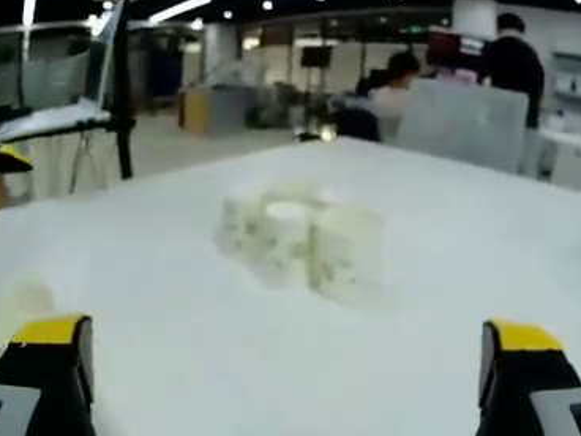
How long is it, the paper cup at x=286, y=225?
9.3 cm.
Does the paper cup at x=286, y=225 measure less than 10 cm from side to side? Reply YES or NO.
YES.
